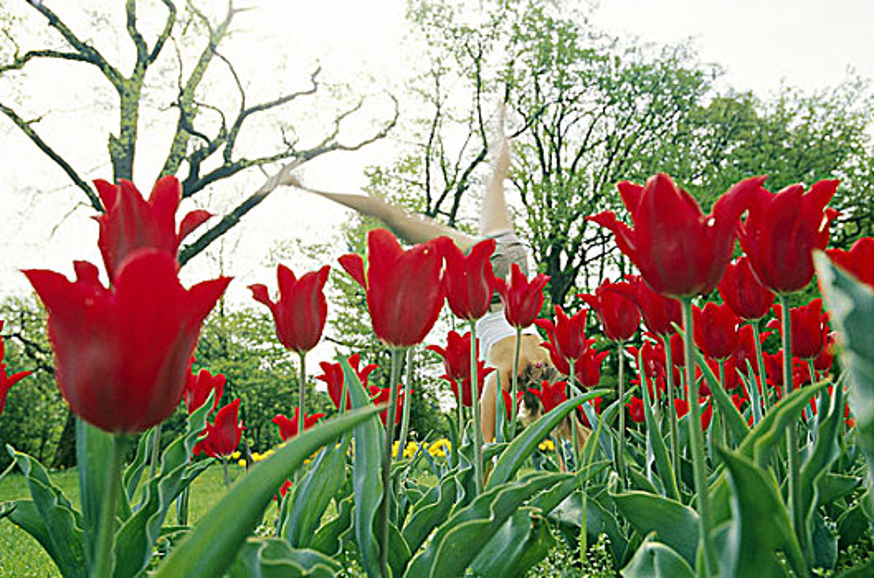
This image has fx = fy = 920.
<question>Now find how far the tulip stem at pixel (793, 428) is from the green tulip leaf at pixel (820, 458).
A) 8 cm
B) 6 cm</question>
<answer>A)</answer>
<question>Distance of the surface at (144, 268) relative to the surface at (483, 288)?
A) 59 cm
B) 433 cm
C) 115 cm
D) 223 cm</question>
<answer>A)</answer>
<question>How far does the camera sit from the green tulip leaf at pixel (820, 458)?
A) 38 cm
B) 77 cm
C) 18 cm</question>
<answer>B)</answer>
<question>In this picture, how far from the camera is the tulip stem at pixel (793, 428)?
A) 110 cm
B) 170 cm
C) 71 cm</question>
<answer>C)</answer>
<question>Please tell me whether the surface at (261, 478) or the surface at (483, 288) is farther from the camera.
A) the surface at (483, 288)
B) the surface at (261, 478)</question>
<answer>A)</answer>
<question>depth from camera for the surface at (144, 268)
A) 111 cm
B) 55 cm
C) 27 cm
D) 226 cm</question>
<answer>B)</answer>
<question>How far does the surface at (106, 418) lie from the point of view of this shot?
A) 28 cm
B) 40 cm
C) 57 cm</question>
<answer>C)</answer>
